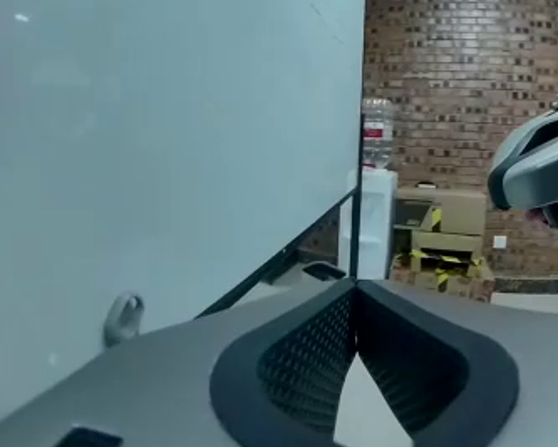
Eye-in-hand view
The distance from the camera to the spot at (503, 30) is 872 millimeters.
The distance from the camera to the spot at (527, 72) is 888 millimeters.
The distance from the camera to the spot at (421, 153) is 1446 millimeters.
The distance from the camera to the spot at (357, 39) is 750 millimeters.
The distance from the camera to the spot at (434, 54) is 1187 millimeters.
The distance from the camera to the spot at (371, 106) is 1279 millimeters.
The estimated depth of the spot at (444, 245) from the camera is 1191 millimeters.
The 3D distance between the spot at (357, 39) and the spot at (421, 153) comes to 996 millimeters.
